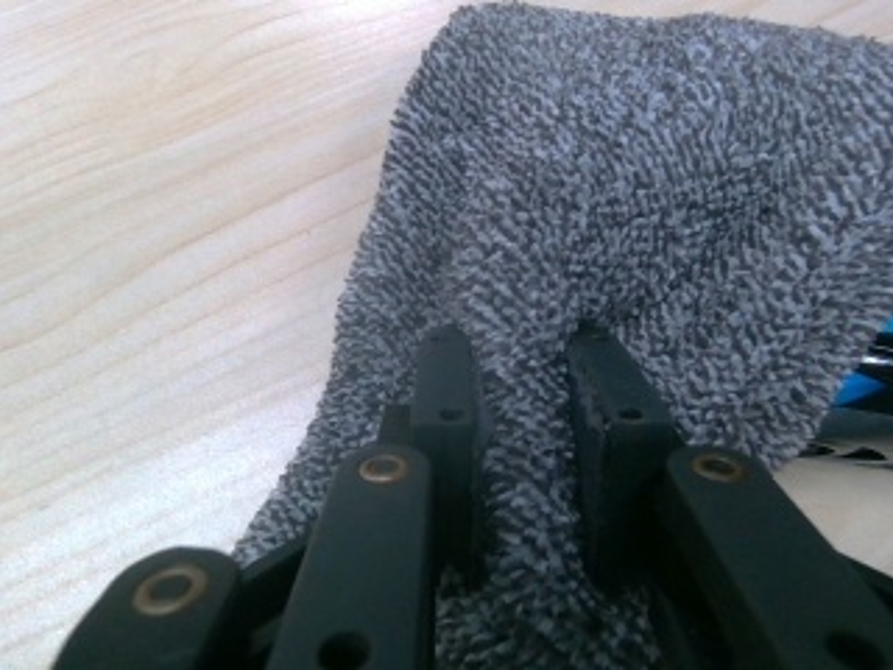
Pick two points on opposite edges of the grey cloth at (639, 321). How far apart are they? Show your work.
True span ≈ 8.8 cm
Edge pixels: (381, 185), (821, 417)
Span in pixels = √((821 - 381)² + (417 - 185)²) = 497 px
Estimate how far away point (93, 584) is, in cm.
13.1
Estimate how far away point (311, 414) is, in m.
0.143
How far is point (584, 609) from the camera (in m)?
0.082
